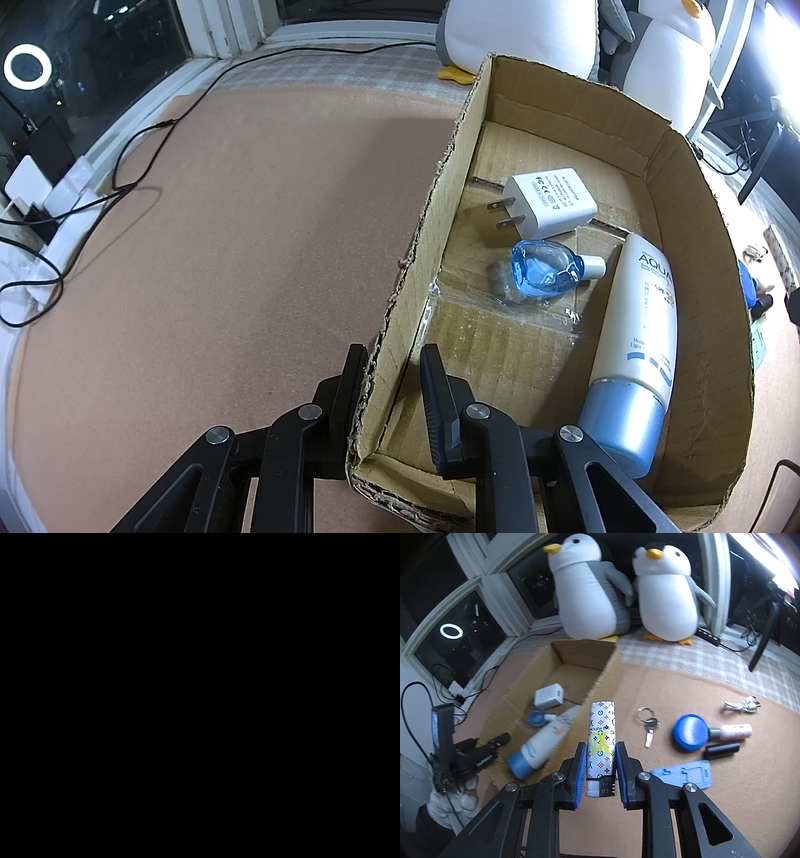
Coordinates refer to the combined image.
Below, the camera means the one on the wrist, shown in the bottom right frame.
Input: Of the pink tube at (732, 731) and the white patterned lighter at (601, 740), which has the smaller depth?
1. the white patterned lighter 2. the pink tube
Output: 1. the white patterned lighter
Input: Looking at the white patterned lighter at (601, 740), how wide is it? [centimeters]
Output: 2.1 centimetres.
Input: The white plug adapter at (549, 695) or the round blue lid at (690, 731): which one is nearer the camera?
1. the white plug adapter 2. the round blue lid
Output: 2. the round blue lid
